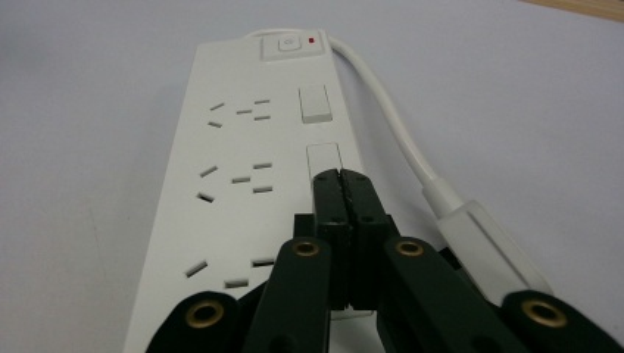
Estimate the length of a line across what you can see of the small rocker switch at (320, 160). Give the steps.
Actual size ≈ 1.4 cm
Edge pixels: (307, 163), (341, 158)
Size in pixels = √((341 − 307)² + (163 − 158)²) = 34 px
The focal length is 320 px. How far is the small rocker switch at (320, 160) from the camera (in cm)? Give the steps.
Depth = focal length × actual size ÷ size in pixels = 320 × 1.4 ÷ 34 = 13.2 cm
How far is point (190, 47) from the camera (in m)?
0.254
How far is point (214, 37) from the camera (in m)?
0.262
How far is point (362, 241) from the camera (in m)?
0.075
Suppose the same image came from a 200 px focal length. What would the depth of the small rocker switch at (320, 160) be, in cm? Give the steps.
Depth = focal length × actual size ÷ size in pixels = 200 × 1.4 ÷ 34 = 8.2 cm
